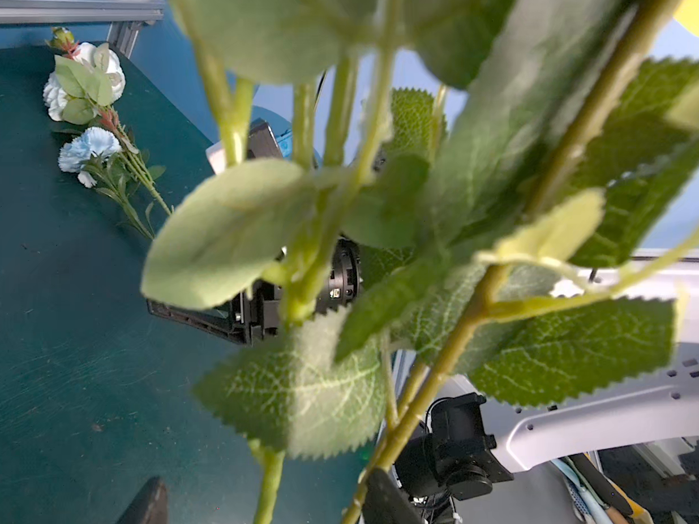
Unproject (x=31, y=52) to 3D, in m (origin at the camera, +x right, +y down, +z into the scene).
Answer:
(-0.430, -0.269, 0.435)

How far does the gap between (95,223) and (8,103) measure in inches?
7.05

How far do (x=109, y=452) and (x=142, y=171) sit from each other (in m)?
0.317

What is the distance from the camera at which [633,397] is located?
1.350 feet

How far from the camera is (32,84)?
412 mm

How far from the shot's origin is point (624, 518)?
0.771 meters

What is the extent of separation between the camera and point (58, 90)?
0.388 metres

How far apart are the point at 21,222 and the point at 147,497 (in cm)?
38.6

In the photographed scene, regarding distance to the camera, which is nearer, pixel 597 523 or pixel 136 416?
pixel 136 416

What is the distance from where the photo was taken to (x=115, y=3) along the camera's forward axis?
478 millimetres

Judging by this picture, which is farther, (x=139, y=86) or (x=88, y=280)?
(x=139, y=86)

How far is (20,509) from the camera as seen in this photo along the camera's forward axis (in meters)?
0.230

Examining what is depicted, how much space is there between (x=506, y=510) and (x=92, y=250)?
2.248 ft

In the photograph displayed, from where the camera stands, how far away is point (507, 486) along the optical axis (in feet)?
2.230

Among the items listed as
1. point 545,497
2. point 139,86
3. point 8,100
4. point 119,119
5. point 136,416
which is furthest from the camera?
point 545,497

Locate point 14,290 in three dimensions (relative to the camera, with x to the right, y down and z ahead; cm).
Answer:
(-30.4, 2.5, 29.0)

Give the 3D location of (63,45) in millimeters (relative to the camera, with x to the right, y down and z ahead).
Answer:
(-362, -259, 415)

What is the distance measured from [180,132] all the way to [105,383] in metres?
0.401

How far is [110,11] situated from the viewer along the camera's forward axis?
476 millimetres

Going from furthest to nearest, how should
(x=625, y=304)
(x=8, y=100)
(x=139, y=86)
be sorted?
(x=139, y=86)
(x=8, y=100)
(x=625, y=304)

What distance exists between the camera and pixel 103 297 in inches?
13.72

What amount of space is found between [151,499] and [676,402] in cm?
45.2

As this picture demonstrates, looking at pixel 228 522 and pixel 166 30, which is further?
pixel 166 30
